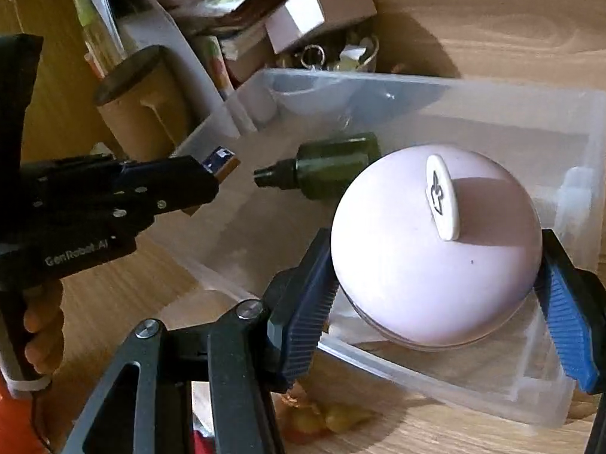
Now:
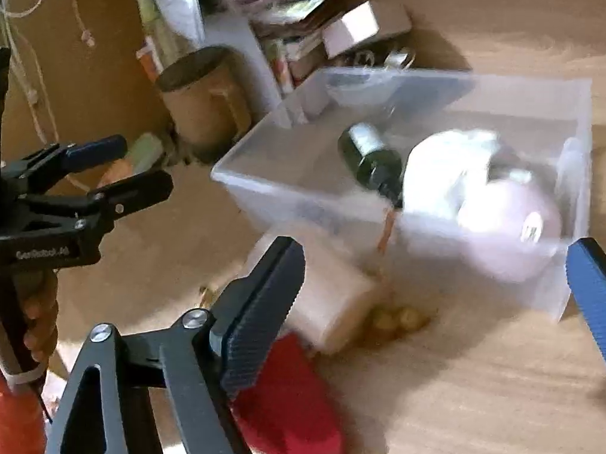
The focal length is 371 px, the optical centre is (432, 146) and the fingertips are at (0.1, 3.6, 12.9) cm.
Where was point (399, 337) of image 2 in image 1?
[327, 437]
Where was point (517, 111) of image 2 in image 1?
[509, 120]
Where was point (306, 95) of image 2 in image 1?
[249, 100]
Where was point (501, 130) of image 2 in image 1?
[484, 148]
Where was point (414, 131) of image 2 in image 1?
[378, 141]
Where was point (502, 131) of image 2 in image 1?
[486, 150]
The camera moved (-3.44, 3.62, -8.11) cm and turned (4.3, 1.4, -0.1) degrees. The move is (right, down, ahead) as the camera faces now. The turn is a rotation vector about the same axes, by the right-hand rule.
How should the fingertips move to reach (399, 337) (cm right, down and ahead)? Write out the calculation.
Match in image 1: (327, 437)
Lens distortion: too large to triangulate
Estimated depth ~ 20.6 cm
Right of the camera ~ -2.0 cm
Down from the camera ~ 11.8 cm
From the fingertips = (right, down, depth) - fingertips = (-2.0, 11.8, 20.6) - (0.1, 3.6, 12.9) = (-2.1, 8.2, 7.7) cm
Would the fingertips close on that exact spot? no
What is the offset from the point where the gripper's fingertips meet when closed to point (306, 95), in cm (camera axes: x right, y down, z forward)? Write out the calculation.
Match in image 1: (249, 100)
Lens distortion: too large to triangulate
Estimated depth ~ 33.6 cm
Right of the camera ~ -11.9 cm
Down from the camera ~ -4.8 cm
From the fingertips = (right, down, depth) - fingertips = (-11.9, -4.8, 33.6) - (0.1, 3.6, 12.9) = (-12.0, -8.4, 20.7) cm
Would the fingertips close on that exact spot? no
